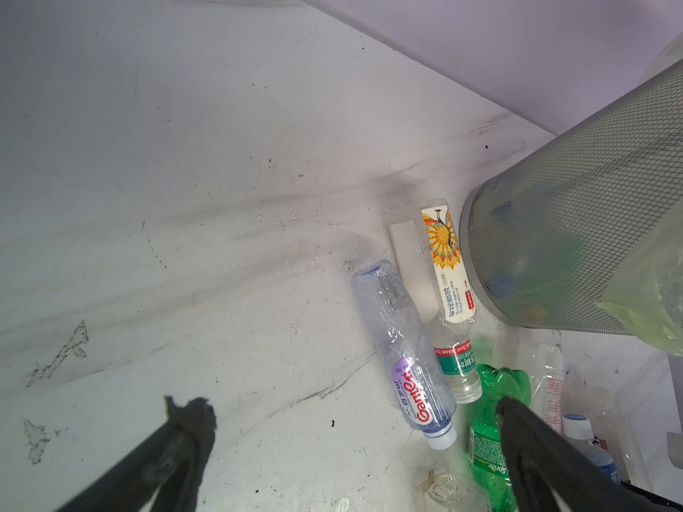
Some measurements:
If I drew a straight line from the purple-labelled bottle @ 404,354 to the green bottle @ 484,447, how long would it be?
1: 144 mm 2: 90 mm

1

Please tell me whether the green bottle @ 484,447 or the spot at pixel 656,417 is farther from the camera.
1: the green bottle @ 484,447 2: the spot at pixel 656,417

2

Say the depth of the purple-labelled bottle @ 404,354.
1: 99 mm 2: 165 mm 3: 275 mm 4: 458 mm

3

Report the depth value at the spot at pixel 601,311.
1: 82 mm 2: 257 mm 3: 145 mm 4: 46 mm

2

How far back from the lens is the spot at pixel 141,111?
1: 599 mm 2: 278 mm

2

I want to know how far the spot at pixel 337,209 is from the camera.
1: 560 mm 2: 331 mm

2

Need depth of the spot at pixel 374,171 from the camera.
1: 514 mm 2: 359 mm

2

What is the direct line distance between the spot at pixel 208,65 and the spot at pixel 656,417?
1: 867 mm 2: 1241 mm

1

